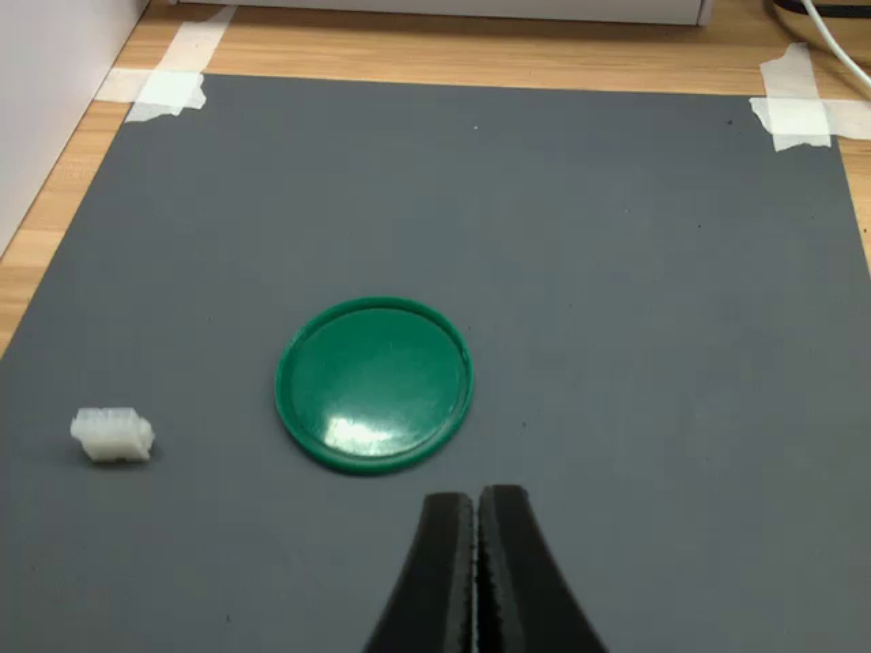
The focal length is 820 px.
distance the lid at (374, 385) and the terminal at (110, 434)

0.108 m.

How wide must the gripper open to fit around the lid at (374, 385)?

0.085 m.

